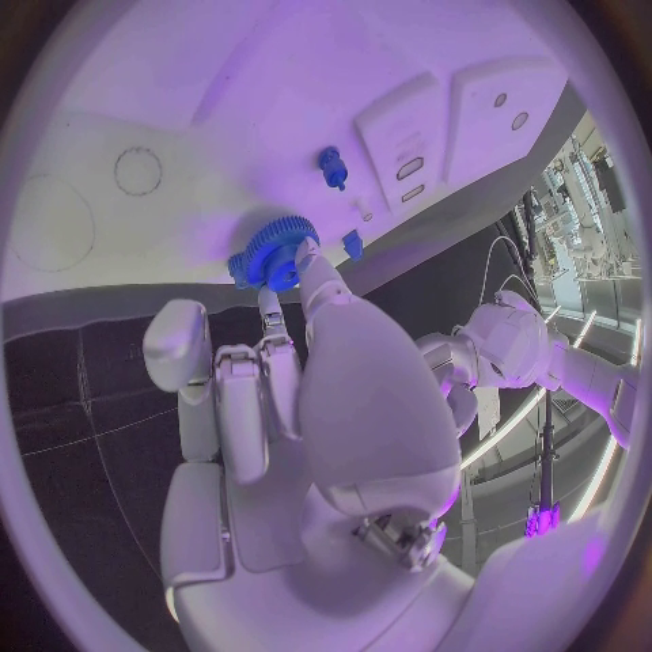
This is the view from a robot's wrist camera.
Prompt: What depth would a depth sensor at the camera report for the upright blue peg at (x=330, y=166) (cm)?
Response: Somewhere near 9.0 cm.

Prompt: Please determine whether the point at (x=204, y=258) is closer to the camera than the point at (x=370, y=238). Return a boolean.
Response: True

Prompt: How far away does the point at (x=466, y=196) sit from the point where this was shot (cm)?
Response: Somewhere near 19.1 cm.

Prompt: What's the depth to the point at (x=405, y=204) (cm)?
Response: Roughly 16.0 cm from the viewpoint.

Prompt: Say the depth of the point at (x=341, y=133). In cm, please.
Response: I'd say 8.1 cm.

